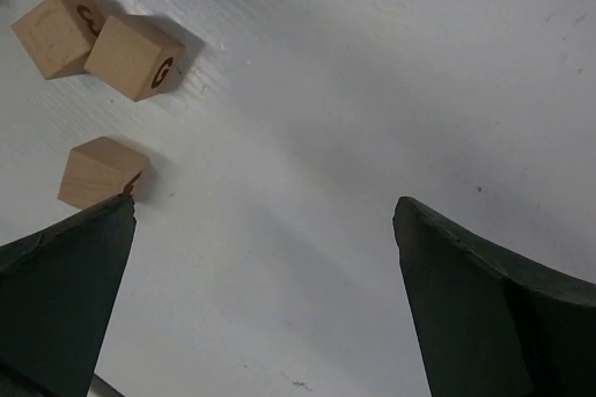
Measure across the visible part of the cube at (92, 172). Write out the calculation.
Real size ≈ 3.6 cm
Edges: (67, 161), (134, 191)
Size in pixels = √((134 - 67)² + (191 - 161)²) = 73 px
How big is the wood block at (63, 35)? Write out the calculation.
Real size ≈ 3.9 cm
Edges: (32, 56), (100, 12)
Size in pixels = √((100 - 32)² + (56 - 12)²) = 81 px
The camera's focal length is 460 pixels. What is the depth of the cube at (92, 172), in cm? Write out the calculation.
Depth = focal length × real size / size in pixels = 460 × 3.6 / 73 = 22.7 cm
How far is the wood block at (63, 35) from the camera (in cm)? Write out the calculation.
Depth = focal length × real size / size in pixels = 460 × 3.9 / 81 = 22.1 cm
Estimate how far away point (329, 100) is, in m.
0.227
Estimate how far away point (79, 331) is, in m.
0.111
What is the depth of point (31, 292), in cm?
9.0
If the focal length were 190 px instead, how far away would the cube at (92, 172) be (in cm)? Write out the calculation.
Depth = focal length × real size / size in pixels = 190 × 3.6 / 73 = 9.4 cm
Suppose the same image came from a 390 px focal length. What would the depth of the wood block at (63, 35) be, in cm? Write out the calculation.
Depth = focal length × real size / size in pixels = 390 × 3.9 / 81 = 18.8 cm
